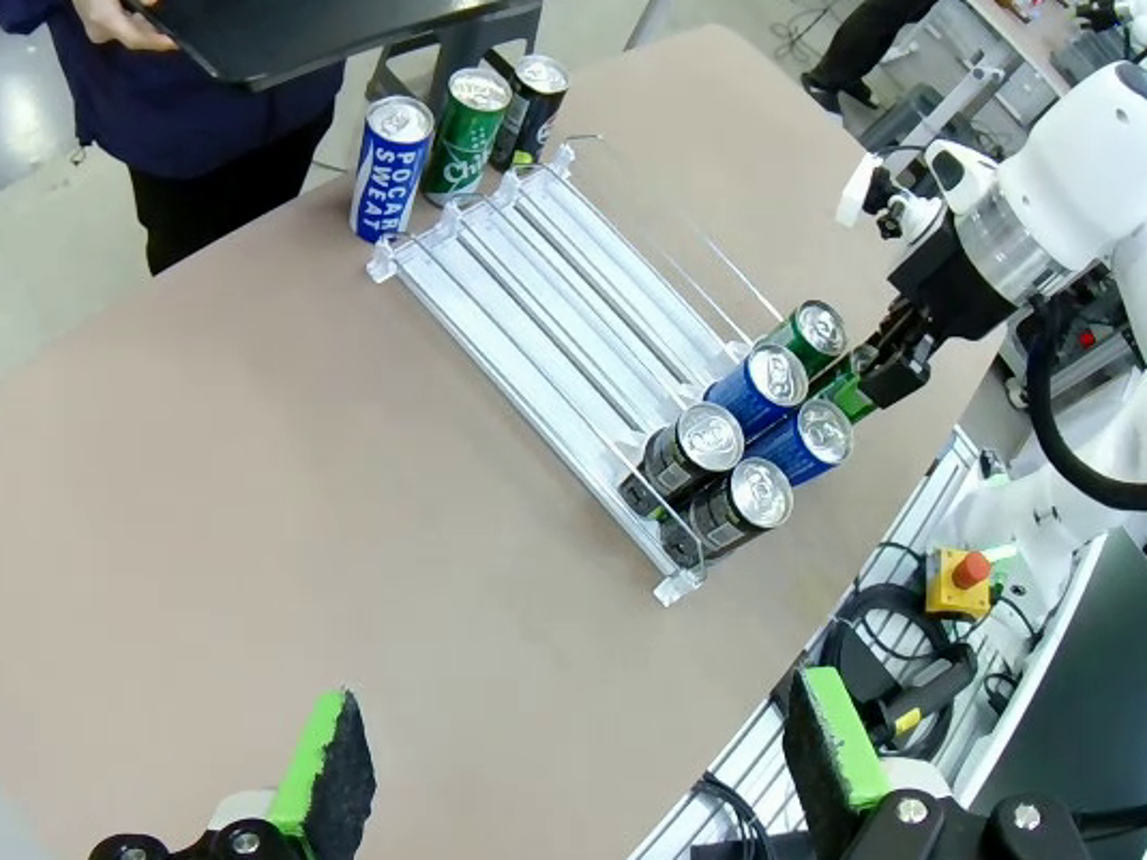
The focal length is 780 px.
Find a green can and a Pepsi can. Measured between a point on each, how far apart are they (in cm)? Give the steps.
Green can: pixel (811, 333), depth ≈ 57.4 cm
Pepsi can: pixel (768, 384), depth ≈ 54.3 cm
Gap in the image plane ≈ 6.7 cm
Depth gap = 57.4 − 54.3 = 3.1 cm
Distance = √(gap in the image plane² + depth gap²) = √(6.7² + 3.1²) = 7.4 cm
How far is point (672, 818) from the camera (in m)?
0.697
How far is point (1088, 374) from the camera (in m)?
1.905
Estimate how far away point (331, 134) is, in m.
1.805
